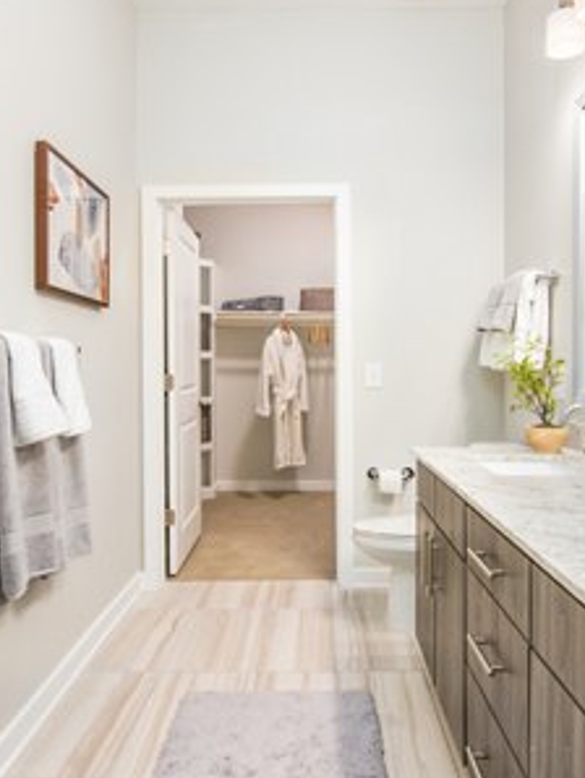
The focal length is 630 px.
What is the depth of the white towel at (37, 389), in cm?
163.7
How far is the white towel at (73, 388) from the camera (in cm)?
183.8
